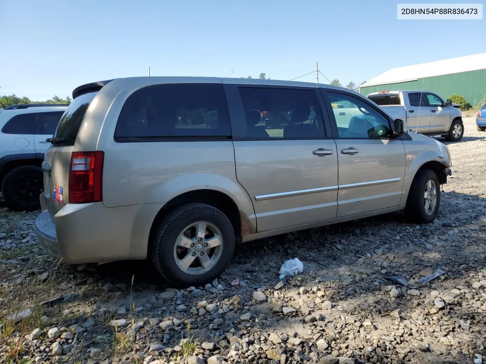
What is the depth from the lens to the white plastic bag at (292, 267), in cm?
389.5
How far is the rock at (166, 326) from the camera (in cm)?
291.4
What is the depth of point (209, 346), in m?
2.65
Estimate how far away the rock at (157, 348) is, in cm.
263.9
